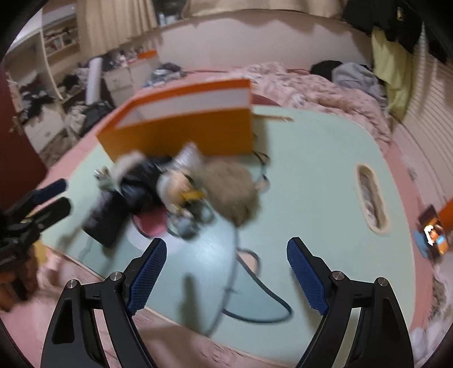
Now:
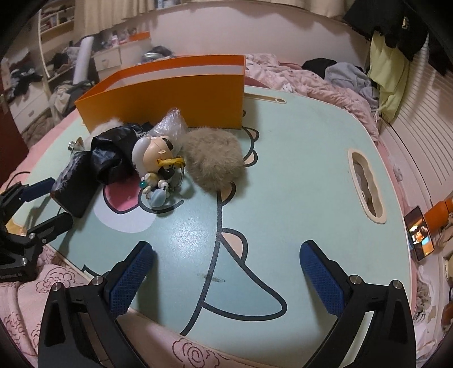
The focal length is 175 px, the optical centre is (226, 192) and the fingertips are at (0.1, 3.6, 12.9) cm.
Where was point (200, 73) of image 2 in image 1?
[209, 107]
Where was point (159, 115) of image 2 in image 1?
[176, 146]
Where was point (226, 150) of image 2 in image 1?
[239, 183]
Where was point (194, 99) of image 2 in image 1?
[208, 132]
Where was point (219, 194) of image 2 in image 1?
[235, 220]
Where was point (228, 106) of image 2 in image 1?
[238, 135]
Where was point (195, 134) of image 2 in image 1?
[212, 169]
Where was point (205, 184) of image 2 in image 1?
[223, 212]
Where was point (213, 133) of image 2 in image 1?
[227, 166]
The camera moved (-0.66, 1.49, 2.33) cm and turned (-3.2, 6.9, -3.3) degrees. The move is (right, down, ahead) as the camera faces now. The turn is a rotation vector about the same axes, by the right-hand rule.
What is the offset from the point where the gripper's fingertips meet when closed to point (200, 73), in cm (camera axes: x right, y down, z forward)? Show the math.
Match in image 1: (209, 107)
Lens distortion: too large to triangulate
Depth by eye ≈ 23.6 cm
Right of the camera ≈ -4.4 cm
Down from the camera ≈ -19.5 cm
Offset = (right, down, depth) - fingertips = (-4.4, -19.5, 23.6) - (0.1, 3.6, 12.9) = (-4.5, -23.1, 10.7) cm
Is that point where the fingertips would close? no
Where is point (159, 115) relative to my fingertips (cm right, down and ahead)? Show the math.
Match in image 1: (176, 146)
Lens distortion: too large to triangulate
Depth by eye ≈ 17.9 cm
Right of the camera ≈ -7.8 cm
Down from the camera ≈ -9.0 cm
Offset = (right, down, depth) - fingertips = (-7.8, -9.0, 17.9) - (0.1, 3.6, 12.9) = (-7.9, -12.6, 5.0) cm
Is that point where the fingertips would close? no
